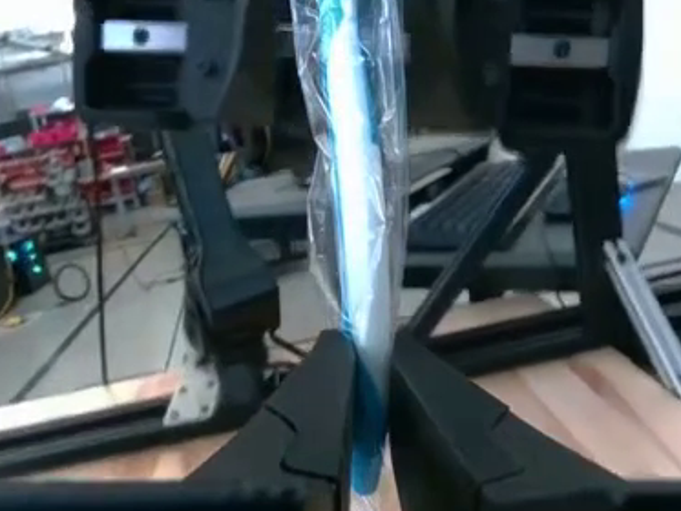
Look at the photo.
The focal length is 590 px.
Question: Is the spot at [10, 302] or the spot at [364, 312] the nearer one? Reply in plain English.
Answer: In this photo, of the spot at [10, 302] and the spot at [364, 312], the one closer to the camera is the spot at [364, 312].

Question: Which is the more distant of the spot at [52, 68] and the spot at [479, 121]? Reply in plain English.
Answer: Between the spot at [52, 68] and the spot at [479, 121], the object deeper in the scene is the spot at [52, 68].

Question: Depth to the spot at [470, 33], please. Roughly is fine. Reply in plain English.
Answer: From where the picture was taken, the spot at [470, 33] is about 18 centimeters away.

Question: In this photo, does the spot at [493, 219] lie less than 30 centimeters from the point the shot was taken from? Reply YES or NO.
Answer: NO

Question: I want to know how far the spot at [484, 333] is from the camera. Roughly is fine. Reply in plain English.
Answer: Relative to the camera, the spot at [484, 333] sits at a depth of 63 centimeters.

